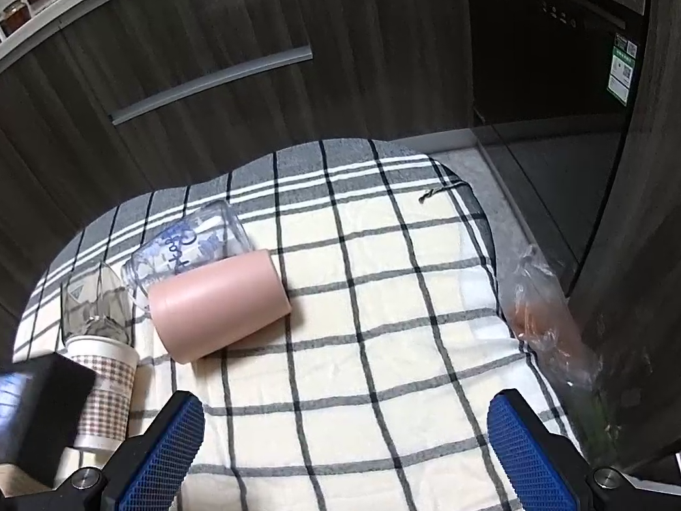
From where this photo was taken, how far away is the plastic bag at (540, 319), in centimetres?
roughly 66.2 cm

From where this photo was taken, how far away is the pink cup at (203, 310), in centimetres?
roughly 30.1 cm

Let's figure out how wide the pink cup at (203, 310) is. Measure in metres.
roughly 0.066 m

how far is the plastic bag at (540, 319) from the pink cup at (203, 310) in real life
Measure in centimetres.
roughly 59.0 cm

